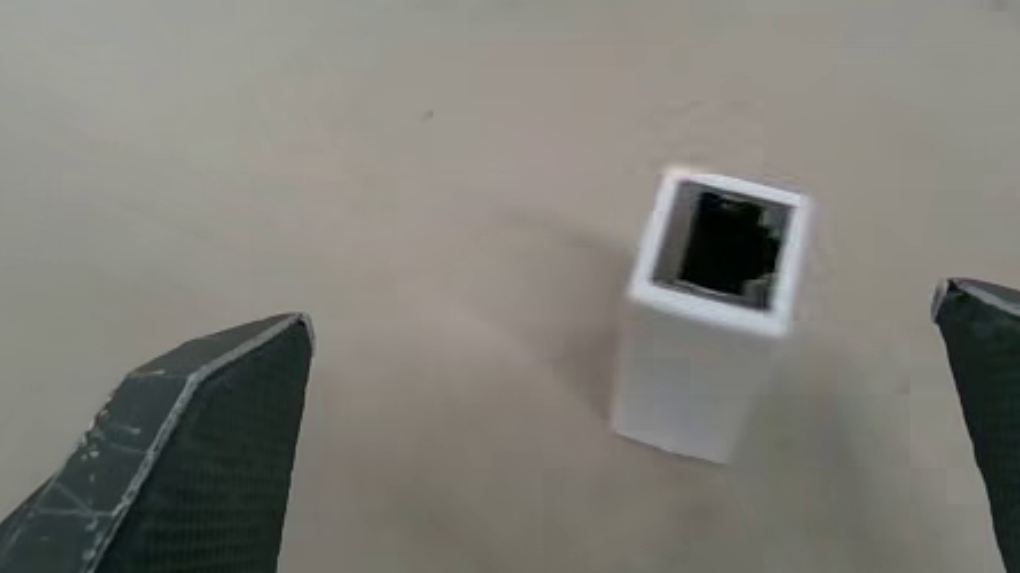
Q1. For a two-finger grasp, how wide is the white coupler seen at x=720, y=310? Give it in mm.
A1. about 17 millimetres

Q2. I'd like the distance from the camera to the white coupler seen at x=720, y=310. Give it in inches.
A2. about 3.8 inches

